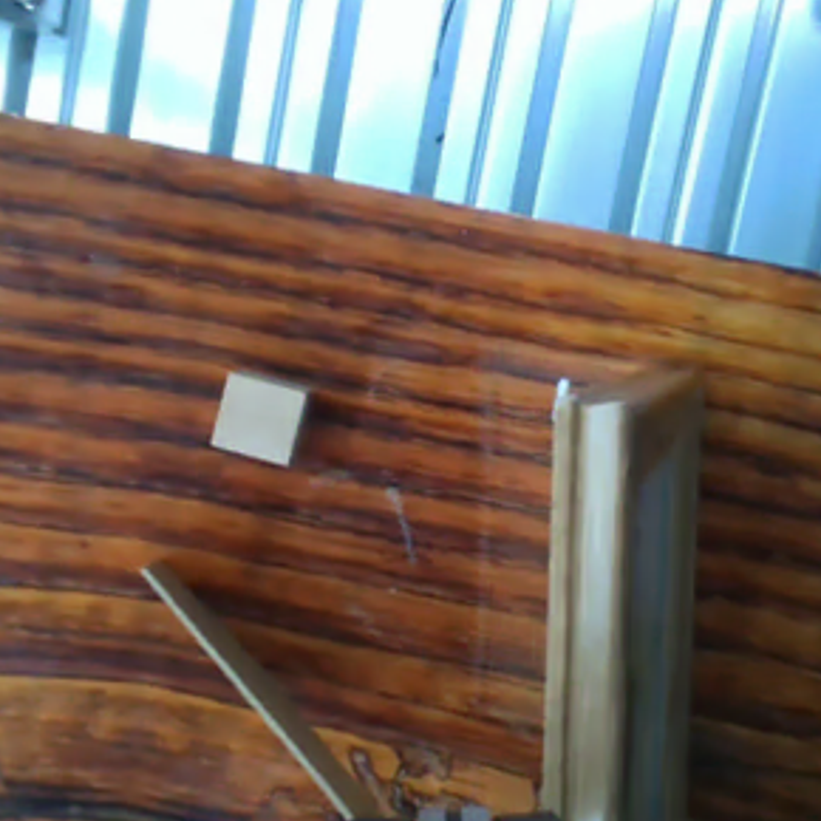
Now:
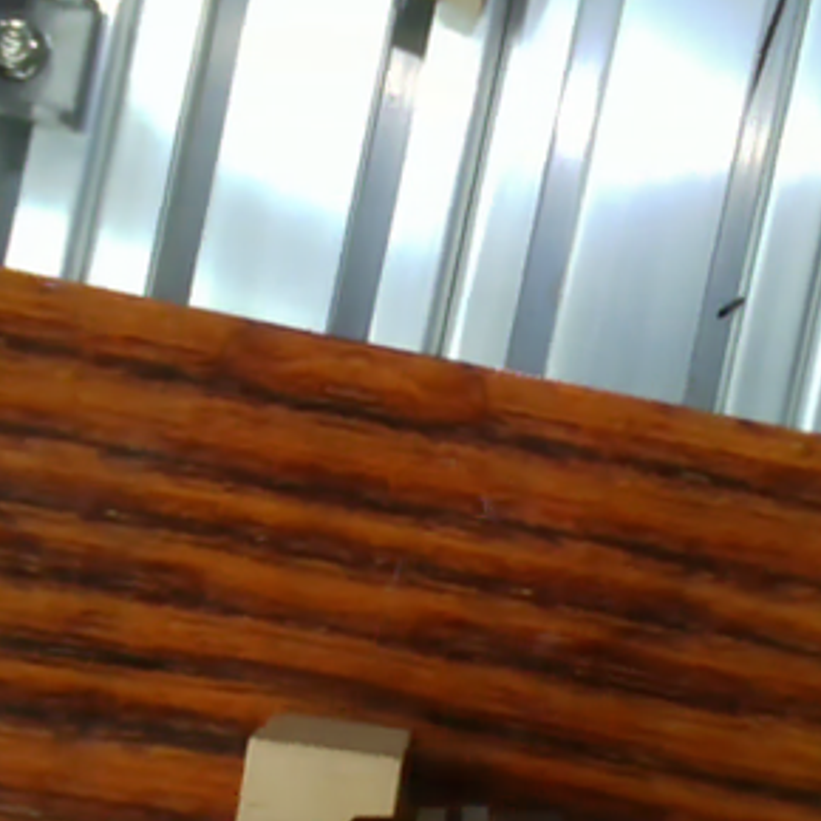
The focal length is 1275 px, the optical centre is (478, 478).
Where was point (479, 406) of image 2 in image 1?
[296, 194]
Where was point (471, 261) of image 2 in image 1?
[289, 109]
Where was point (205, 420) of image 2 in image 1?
[143, 203]
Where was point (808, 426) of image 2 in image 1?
[482, 201]
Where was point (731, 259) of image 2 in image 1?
[441, 98]
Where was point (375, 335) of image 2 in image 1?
[237, 150]
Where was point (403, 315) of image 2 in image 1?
[253, 134]
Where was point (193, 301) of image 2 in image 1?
[132, 134]
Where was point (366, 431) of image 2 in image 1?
[234, 208]
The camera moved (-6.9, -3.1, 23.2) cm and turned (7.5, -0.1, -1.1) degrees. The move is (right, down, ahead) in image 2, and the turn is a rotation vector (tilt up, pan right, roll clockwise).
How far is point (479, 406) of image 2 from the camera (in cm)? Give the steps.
Same point in image 1: (296, 194)
Lens distortion: small
With the camera's turn undone = (296, 194) rotated by (-7.5, 0.1, 1.1) degrees = (306, 362)
Shift in x = 306 - 479 = -173 px
Pixels from centre = 306 - 478 = -172 px
Depth = (focal length × move right - pixels from centre × move ahead) / shift = (1275 × (-6.9) - (-172) × 23.2) / (-173) = (-8797.5 - (-3990.4)) / (-173) = -4807.1 / (-173) = 27.8 cm
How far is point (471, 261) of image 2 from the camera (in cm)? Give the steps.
Same point in image 1: (289, 109)
Lens distortion: small
With the camera's turn undone = (289, 109) rotated by (-7.5, 0.1, 1.1) degrees = (302, 281)
Shift in x = 302 - 471 = -169 px
Pixels from centre = 302 - 478 = -176 px
Depth = (focal length × move right - pixels from centre × move ahead) / shift = (1275 × (-6.9) - (-176) × 23.2) / (-169) = (-8797.5 - (-4083.2)) / (-169) = -4714.3 / (-169) = 27.9 cm
